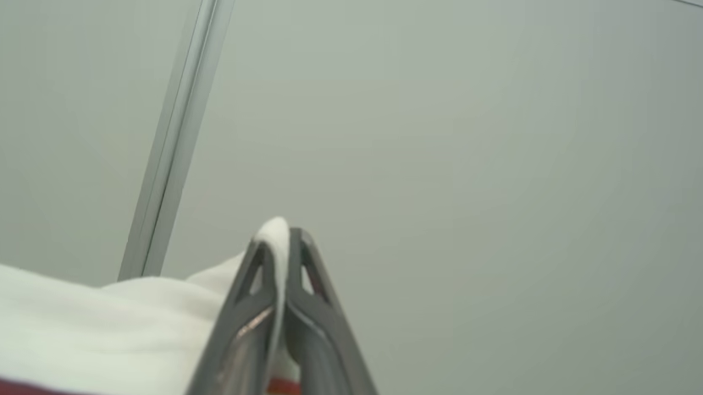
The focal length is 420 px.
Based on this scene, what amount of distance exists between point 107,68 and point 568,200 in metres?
0.777

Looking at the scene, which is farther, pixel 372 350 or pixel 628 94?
pixel 628 94

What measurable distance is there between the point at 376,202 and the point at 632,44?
18.80 inches

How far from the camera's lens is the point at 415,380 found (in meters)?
0.670

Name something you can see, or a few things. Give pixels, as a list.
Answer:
- white band (2, 322)

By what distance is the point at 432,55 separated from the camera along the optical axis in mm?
694

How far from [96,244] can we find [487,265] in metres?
0.636

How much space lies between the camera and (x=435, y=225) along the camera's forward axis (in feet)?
2.243

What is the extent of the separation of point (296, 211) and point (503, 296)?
0.355m

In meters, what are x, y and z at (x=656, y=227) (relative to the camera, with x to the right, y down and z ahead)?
(0.478, 0.048, 0.717)

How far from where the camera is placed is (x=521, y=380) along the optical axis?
0.687 metres

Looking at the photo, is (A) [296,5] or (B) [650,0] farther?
(B) [650,0]

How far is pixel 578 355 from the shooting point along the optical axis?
2.287ft

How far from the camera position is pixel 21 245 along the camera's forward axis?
1.996 feet

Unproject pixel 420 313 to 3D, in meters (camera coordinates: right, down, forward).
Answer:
(0.107, 0.185, 0.675)

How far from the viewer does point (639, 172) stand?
71.8 cm

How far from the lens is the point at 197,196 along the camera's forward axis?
64.8 centimetres
